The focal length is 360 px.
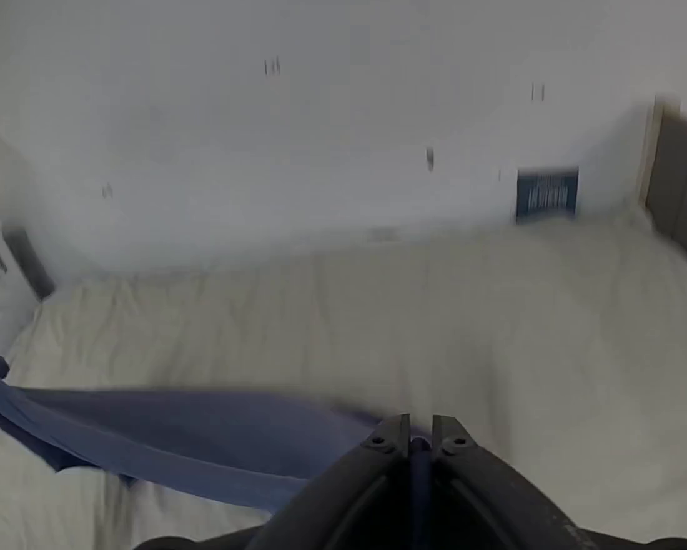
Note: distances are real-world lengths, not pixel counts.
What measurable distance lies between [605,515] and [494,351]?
0.30 metres

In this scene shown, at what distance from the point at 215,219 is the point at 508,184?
2.628ft

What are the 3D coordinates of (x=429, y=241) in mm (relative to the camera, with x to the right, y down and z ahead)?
(203, -80, 821)

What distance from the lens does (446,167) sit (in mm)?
813

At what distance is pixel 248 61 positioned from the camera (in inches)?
28.20

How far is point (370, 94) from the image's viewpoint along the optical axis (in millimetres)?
733

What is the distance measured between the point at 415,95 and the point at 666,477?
0.84m

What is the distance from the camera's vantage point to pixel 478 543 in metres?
0.06

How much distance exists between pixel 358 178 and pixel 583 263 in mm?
562

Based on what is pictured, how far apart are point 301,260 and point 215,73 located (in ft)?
1.66

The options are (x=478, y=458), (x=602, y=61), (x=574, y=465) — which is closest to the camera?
(x=478, y=458)

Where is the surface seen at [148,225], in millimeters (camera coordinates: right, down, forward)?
(-616, -145, 1015)

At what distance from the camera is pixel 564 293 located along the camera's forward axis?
56.9cm

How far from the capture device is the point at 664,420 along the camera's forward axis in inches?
12.41

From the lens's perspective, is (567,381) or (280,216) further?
(280,216)

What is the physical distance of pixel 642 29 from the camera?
491 millimetres

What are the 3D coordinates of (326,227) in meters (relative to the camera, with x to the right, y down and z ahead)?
(-0.048, -0.125, 0.949)

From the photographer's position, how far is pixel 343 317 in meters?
0.68

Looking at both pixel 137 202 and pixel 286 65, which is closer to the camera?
pixel 286 65

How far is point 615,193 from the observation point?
764 mm

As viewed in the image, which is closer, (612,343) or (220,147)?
(612,343)

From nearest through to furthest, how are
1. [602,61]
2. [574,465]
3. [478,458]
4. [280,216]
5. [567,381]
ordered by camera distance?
[478,458] → [574,465] → [567,381] → [602,61] → [280,216]

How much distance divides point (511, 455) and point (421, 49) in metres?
0.78
